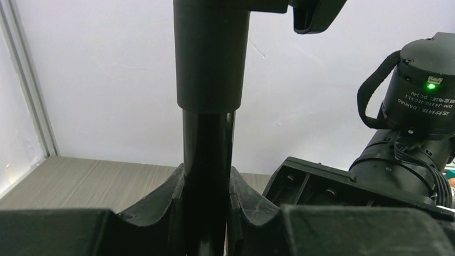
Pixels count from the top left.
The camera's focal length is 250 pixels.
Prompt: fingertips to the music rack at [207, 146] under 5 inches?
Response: yes

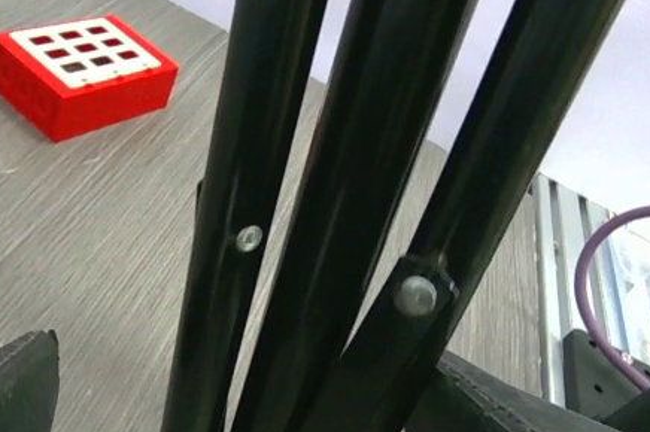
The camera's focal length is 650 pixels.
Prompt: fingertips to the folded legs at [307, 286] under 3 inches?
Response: yes

